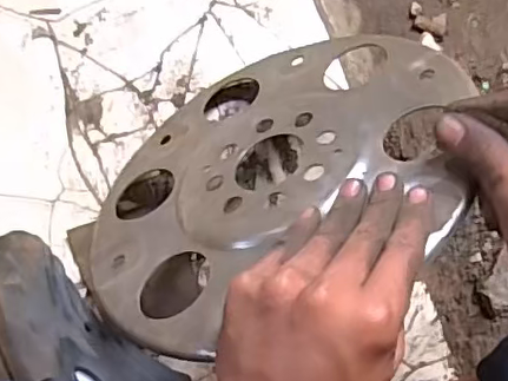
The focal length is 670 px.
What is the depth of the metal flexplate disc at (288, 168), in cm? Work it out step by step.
Edges: (85, 281), (477, 90)
Real span ≈ 28.1 cm
Apparent span = √((477 − 85)² + (281 − 90)²) = 436 px
Distance from the camera = focal length × real span ÷ apparent span = 670 × 28.1 ÷ 436 = 43.2 cm
